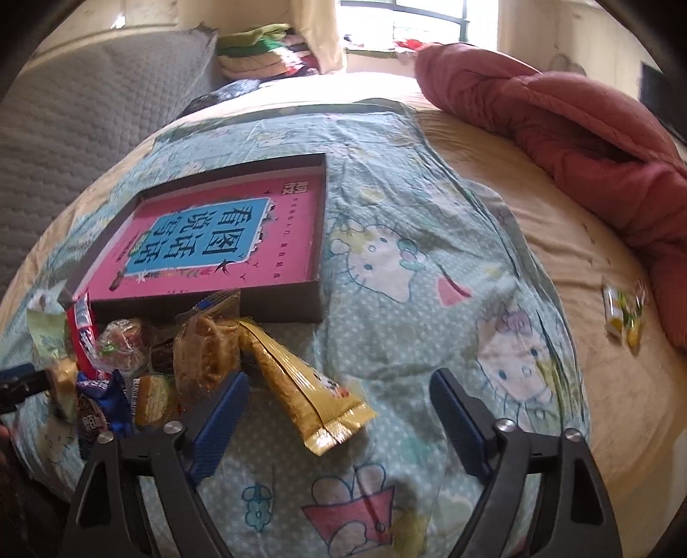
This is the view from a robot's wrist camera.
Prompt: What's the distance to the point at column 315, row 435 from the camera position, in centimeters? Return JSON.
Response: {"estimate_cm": 10.5}

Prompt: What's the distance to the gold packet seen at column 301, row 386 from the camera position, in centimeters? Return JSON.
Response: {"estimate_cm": 11.7}

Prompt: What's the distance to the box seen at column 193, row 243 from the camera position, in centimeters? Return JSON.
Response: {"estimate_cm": 23.6}

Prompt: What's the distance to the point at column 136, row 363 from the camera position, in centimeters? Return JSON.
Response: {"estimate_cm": 13.3}

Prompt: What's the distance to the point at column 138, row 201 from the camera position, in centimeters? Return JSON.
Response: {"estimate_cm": 29.7}

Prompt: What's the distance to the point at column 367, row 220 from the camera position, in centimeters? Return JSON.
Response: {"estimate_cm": 25.0}

